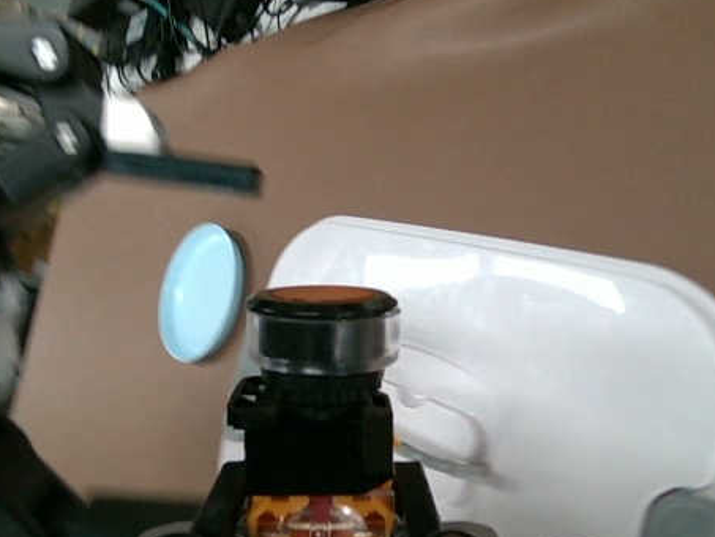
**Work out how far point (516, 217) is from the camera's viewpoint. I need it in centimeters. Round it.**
Around 50 centimeters

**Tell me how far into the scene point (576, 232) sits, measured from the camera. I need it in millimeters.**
Around 454 millimeters

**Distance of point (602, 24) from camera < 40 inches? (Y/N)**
Y

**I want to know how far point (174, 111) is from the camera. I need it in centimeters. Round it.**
Around 101 centimeters

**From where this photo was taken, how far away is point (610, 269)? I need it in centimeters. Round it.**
Around 28 centimeters

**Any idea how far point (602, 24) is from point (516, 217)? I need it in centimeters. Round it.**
Around 16 centimeters

